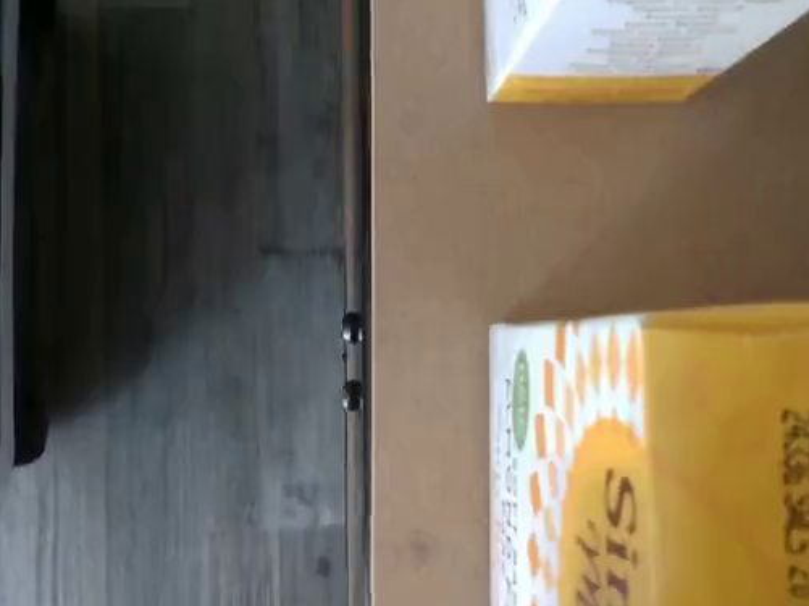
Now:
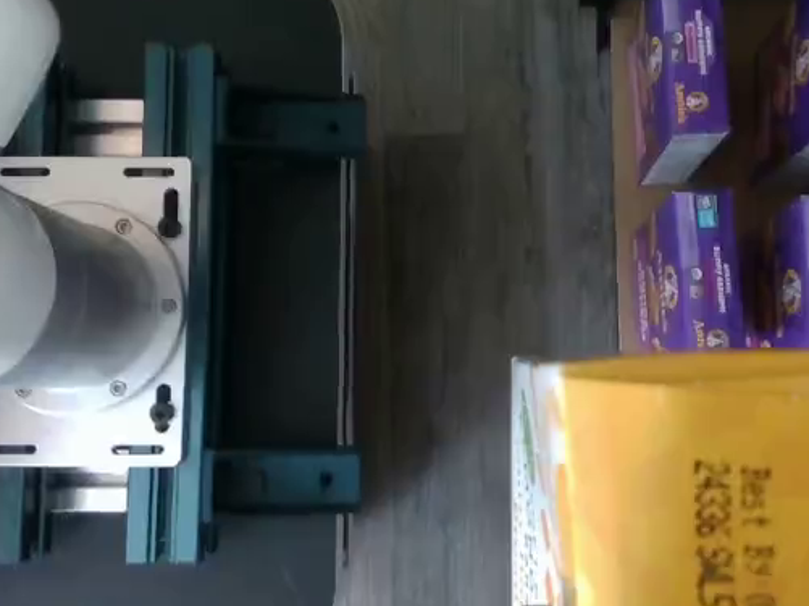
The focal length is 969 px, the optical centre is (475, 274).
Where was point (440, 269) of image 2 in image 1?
[161, 154]
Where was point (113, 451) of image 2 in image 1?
out of view
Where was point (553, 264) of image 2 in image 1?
[286, 151]
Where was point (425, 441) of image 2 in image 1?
[143, 337]
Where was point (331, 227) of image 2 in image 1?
out of view
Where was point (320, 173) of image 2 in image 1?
out of view
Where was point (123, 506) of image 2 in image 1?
out of view
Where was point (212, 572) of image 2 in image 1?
out of view
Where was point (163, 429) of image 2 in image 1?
out of view
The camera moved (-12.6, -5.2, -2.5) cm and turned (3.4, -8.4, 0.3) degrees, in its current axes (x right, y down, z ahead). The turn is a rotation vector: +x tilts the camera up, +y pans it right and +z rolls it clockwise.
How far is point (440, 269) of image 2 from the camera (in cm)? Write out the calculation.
Match in image 1: (161, 154)
Lens distortion: small
Without the rotation = (161, 154) rotated by (-3.4, 8.4, -0.3) degrees = (313, 217)
Shift in x = 313 − 440 = -127 px
Pixels from centre = 313 − 475 = -162 px
Depth = (focal length × move right − pixels from centre × move ahead) / shift = (969 × (-12.6) − (-162) × (-2.5)) / (-127) = (-12209.4 − 405) / (-127) = -12614.4 / (-127) = 99.3 cm
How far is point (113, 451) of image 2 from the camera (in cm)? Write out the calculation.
Match in image 1: out of view, so can't triangulate
Estimated depth ≈ 59.7 cm
